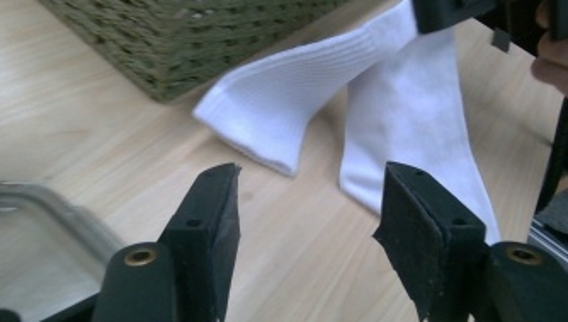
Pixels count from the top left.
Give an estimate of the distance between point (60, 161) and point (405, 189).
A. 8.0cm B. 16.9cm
B

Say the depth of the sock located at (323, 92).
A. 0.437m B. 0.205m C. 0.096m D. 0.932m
B

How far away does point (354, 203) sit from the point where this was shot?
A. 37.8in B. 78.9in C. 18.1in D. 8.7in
D

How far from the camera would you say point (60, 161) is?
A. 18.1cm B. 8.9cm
A

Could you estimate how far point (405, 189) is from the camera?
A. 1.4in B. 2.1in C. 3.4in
C

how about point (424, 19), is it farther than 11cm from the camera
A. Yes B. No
A

